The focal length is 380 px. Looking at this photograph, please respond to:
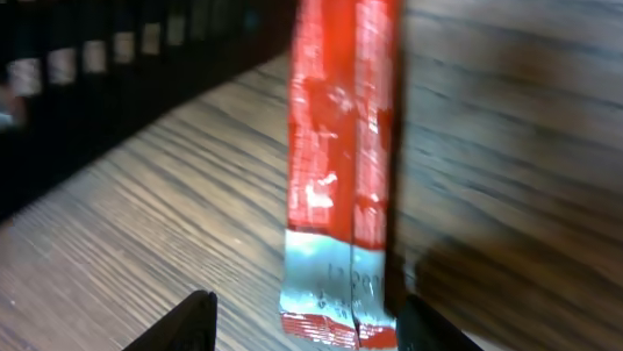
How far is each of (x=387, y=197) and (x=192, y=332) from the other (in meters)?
0.054

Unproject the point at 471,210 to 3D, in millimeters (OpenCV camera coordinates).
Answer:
(38, 8, 90)

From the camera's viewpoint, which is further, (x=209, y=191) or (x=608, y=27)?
(x=209, y=191)

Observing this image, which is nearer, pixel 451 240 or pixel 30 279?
pixel 451 240

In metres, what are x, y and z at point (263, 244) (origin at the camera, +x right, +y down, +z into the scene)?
(-0.015, 0.022, 0.120)

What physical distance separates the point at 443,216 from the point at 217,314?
3.44 inches

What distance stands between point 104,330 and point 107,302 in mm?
16

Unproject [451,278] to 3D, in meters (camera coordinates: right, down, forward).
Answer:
(0.035, 0.026, 0.095)

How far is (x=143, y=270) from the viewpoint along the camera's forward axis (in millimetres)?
149

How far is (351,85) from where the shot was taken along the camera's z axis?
0.089m

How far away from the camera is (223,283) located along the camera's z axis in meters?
0.131

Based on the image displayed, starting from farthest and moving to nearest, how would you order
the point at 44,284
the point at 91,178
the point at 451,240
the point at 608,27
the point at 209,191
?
the point at 44,284
the point at 91,178
the point at 209,191
the point at 451,240
the point at 608,27

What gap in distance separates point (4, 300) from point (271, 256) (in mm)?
186

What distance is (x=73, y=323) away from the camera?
0.179 m

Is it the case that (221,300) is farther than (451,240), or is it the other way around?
(221,300)

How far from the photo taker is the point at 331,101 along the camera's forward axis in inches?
3.57

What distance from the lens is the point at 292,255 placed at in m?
0.099

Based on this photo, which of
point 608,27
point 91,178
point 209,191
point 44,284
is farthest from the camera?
point 44,284

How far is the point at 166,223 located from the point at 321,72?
84 millimetres

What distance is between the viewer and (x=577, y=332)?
3.35 inches

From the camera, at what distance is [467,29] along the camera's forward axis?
83mm

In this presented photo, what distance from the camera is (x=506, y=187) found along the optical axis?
0.282 feet

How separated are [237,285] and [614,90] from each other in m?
0.114
